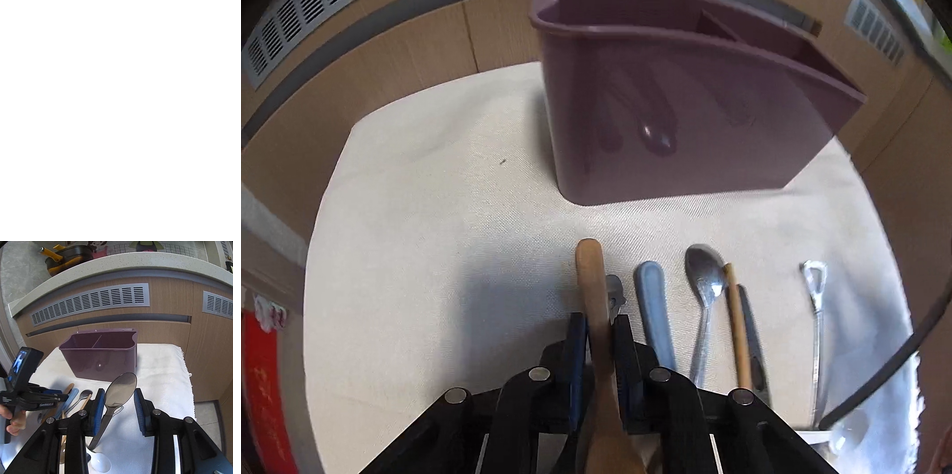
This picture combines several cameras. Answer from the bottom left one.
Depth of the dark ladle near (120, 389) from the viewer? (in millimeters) 131 mm
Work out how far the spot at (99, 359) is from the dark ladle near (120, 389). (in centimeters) 11.7 cm
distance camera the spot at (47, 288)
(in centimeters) 31.8 cm
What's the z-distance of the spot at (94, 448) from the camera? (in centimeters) 14.5 cm
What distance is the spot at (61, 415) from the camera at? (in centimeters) 20.9 cm
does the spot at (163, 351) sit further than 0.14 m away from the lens yes
